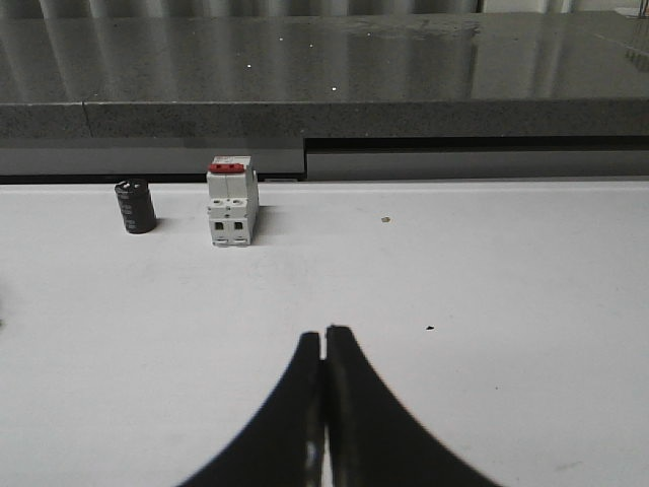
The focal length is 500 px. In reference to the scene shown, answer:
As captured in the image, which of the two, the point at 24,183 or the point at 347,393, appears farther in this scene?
the point at 24,183

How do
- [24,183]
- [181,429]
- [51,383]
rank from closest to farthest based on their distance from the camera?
[181,429] < [51,383] < [24,183]

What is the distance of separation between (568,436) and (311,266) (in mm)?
229

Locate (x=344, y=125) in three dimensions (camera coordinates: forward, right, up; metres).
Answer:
(0.530, 0.024, 0.113)

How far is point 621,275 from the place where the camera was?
1.379ft

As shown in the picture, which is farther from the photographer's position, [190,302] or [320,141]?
[320,141]

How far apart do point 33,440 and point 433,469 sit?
30.5 cm

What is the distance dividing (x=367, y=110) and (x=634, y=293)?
11.51 inches

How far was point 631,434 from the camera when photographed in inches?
11.34

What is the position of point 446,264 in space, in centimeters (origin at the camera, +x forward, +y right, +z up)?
(43.6, 10.9, -2.8)

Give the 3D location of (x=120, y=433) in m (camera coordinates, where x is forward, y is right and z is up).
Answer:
(0.295, -0.118, -0.118)

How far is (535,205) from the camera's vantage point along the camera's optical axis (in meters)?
0.53

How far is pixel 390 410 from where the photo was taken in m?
0.08

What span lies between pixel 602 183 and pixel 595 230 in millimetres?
116

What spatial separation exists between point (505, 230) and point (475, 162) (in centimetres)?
11.9

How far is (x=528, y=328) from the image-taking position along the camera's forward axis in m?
0.37

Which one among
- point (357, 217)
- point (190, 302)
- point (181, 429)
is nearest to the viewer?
point (181, 429)

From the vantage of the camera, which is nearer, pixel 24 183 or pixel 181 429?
pixel 181 429

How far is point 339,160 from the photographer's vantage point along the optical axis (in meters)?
0.57

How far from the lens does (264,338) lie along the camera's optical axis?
1.187ft

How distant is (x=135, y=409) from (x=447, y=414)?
19.0cm

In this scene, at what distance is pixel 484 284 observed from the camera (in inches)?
16.19

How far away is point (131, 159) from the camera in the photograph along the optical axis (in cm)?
56.8
